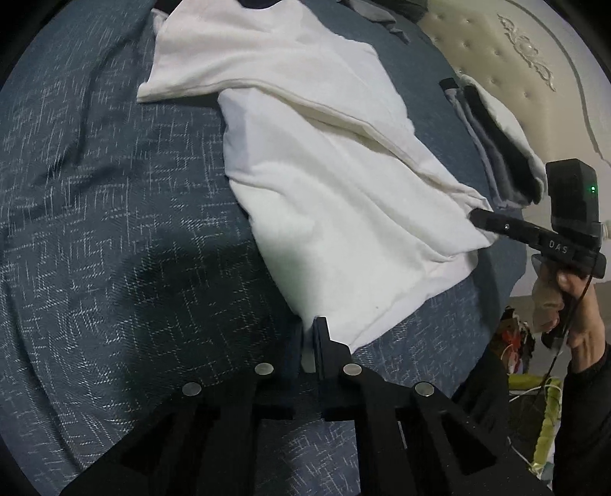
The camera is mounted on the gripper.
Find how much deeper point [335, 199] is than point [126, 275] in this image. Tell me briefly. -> Just about 53 mm.
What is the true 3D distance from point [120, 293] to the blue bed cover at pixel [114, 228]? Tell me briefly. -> Estimated: 34 mm.
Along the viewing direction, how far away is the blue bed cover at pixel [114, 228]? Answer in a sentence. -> It's 93 mm away.
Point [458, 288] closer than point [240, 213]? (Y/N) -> N
